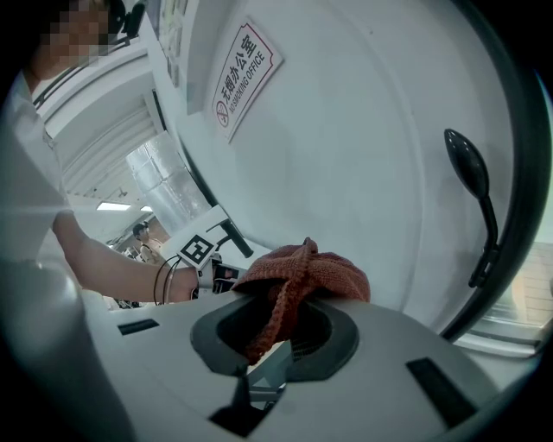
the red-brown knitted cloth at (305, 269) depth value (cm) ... 8.5
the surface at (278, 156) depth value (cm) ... 21.3
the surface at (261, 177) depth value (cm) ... 29.5
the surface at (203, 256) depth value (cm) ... 23.8
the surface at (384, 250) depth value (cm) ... 15.2
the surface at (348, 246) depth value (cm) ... 20.6
